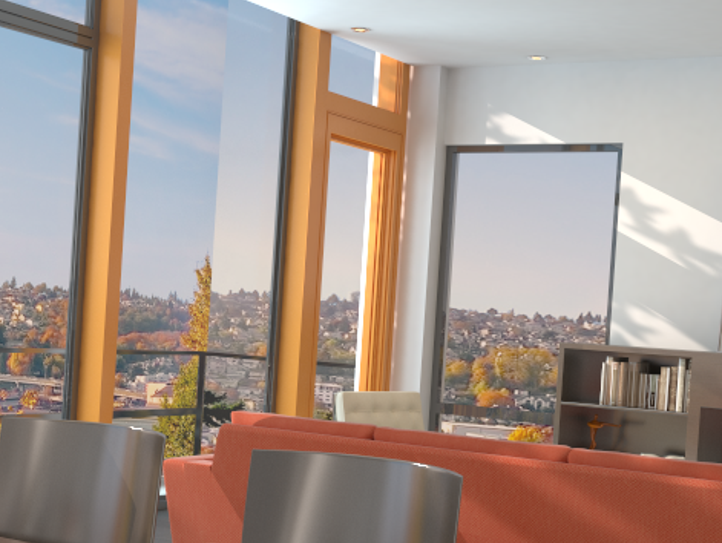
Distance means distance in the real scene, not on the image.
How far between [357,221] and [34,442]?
690 centimetres

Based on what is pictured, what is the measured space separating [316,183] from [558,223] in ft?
6.09

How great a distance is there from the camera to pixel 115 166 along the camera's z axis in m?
7.50

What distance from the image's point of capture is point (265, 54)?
9009mm

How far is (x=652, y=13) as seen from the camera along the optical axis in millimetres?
8143

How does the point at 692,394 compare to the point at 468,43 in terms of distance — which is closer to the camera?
the point at 692,394

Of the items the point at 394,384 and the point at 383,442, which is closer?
the point at 383,442

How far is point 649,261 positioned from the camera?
30.9 ft

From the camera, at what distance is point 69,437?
3.09 m

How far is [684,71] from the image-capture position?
9375 millimetres

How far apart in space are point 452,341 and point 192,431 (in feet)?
8.31

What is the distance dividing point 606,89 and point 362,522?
739 centimetres

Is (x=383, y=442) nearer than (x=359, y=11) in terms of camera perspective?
Yes

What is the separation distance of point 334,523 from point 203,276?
5.89 meters

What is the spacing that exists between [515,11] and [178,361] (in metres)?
2.95

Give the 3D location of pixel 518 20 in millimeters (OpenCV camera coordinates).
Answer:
(982, -1555, 8563)

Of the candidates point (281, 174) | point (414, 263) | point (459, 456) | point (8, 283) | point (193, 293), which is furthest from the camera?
point (414, 263)

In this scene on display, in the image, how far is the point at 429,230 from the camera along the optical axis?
10.2m

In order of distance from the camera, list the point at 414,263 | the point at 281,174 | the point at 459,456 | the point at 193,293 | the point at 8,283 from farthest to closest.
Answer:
the point at 414,263 > the point at 281,174 > the point at 193,293 > the point at 8,283 > the point at 459,456

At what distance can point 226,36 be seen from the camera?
28.3ft

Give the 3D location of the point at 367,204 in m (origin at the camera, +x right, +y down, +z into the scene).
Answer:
(0.04, -0.49, 10.01)

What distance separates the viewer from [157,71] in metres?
8.07

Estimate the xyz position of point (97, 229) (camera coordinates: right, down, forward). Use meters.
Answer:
(-1.46, -0.23, 7.52)
